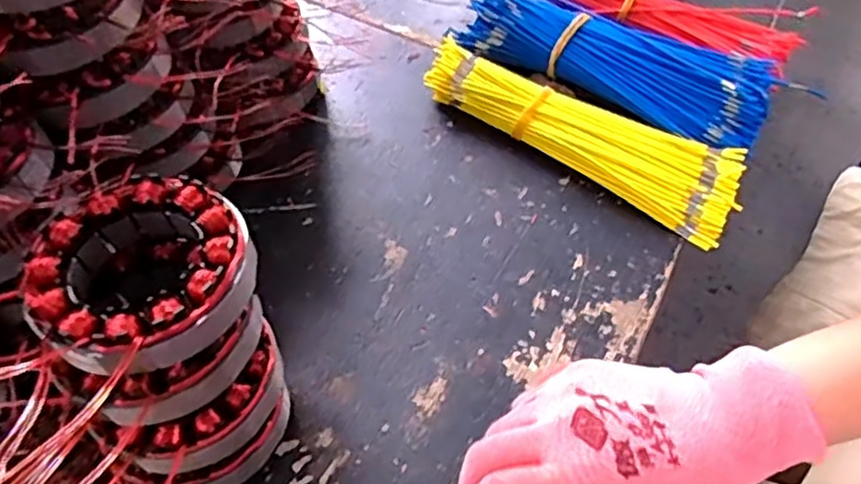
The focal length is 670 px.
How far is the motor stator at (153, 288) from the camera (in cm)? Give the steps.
Edge pixels: (22, 276), (256, 276)
Real span ~ 9.9 cm
Apparent span = 256 - 22 = 234 px
Depth = focal length * real span / apparent span = 670 * 9.9 / 234 = 28.3 cm
